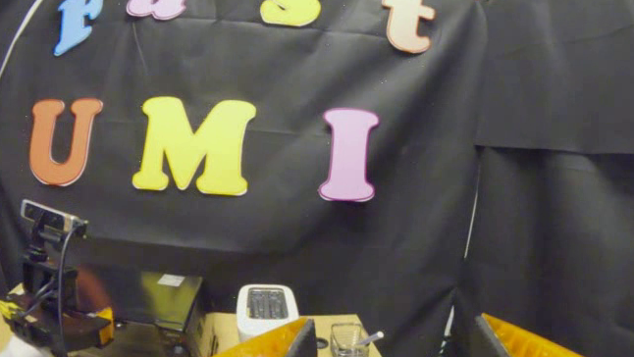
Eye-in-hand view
Can you estimate how far the oven at (148, 319) is from the spot at pixel (118, 172)? Report lengths in meters. Just the number.

0.554

Ranking the spot at pixel (118, 172) and the oven at (148, 319) by distance from the camera, which comes out farther?

spot at pixel (118, 172)

What's the spatial distance between the spot at pixel (339, 187) and the spot at pixel (152, 205)? Report lengths in meters. Just the number.

0.566

Camera-to-spot at pixel (339, 187) range? Report lengths in meters. Just the number.

0.923

